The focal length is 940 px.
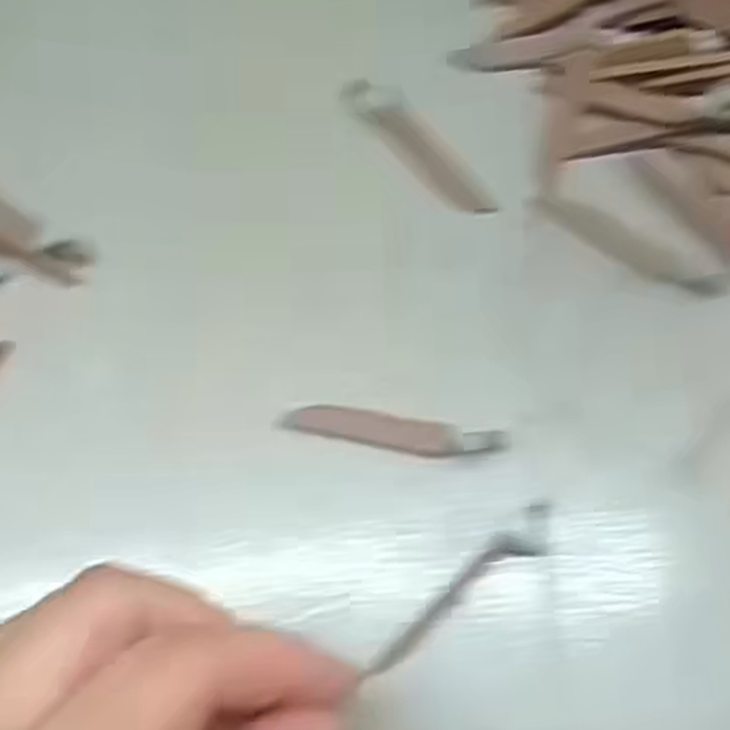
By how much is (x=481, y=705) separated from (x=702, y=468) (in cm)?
8.6

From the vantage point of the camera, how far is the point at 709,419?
0.258 m

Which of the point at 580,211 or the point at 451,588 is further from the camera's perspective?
the point at 580,211

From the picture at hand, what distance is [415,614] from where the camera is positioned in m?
0.237

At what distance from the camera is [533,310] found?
266 millimetres

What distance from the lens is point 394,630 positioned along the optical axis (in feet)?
0.771

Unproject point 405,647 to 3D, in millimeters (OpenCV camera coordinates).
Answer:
(10, 71, 237)

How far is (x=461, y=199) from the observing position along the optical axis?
0.281 m

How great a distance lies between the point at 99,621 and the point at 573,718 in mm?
121

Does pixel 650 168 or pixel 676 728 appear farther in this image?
pixel 650 168

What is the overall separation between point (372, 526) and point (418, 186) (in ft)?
0.340

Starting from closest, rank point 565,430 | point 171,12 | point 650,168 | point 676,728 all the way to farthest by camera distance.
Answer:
1. point 676,728
2. point 565,430
3. point 650,168
4. point 171,12

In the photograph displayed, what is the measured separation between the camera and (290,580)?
0.245m

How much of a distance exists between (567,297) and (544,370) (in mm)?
23

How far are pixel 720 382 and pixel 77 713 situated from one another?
0.608ft

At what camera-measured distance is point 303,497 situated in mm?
254

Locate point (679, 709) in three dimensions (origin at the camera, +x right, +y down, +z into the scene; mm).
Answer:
(78, 85, 233)

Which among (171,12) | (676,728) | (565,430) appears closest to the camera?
(676,728)

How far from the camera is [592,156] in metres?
0.284

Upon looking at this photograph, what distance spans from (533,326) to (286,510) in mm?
85

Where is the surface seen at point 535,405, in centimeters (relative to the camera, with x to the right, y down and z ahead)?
(4.7, 1.1, 25.7)

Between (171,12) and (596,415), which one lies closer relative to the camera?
(596,415)

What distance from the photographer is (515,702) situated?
234mm
